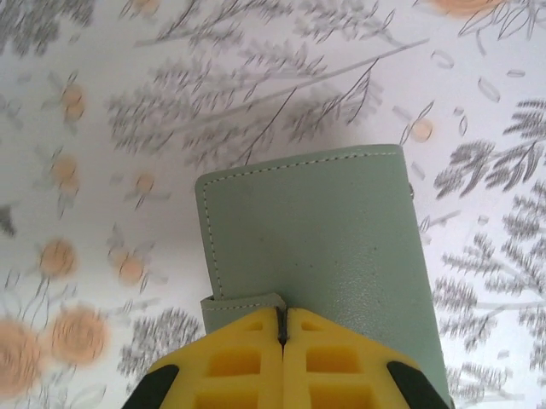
**Question:** I'm checking: the spot at (444, 329) further than 23 cm from the camera? Return JSON.
**Answer:** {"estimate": false}

**Question:** Which of these is closer to the viewer: the spot at (233, 304) or the spot at (150, 328)? Return JSON.
**Answer:** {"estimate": "spot at (233, 304)"}

**Question:** Depth ordering question: the spot at (190, 169) in front of the spot at (309, 203) relative to the camera? Return JSON.
**Answer:** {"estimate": false}

**Question:** Camera distance of the spot at (272, 391) (centimetres)? Return JSON.
**Answer:** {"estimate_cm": 5.6}

**Question:** Camera-to-spot at (227, 42) range (centimetres)? Return JSON.
**Answer:** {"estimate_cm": 15.9}

